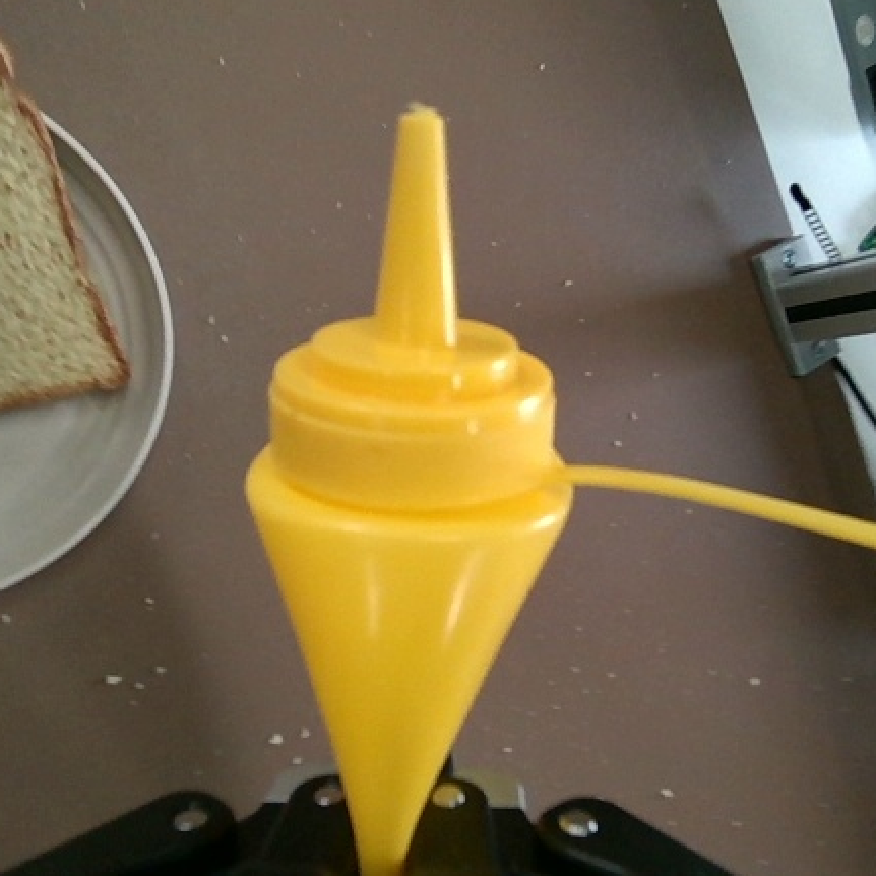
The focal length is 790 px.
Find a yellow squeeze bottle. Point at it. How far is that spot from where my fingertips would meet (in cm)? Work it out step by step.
Where the fingertips would meet: pixel (412, 738), depth: about 16.4 cm
Yellow squeeze bottle: pixel (407, 498), depth: about 9.3 cm
Forward = object depth - fingertip depth = 9.3 - 16.4 = -7.1 cm
Right of the fingertips: about 0.4 cm
Down from the fingertips: about -5.4 cm
Straight-line distance = sqrt(forward^2 + right^2 + down^2) = sqrt((-7.1)^2 + 0.4^2 + (-5.4)^2) = 8.9 cm
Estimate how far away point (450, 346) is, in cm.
9.8
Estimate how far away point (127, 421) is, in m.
0.307
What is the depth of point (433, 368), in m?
0.094
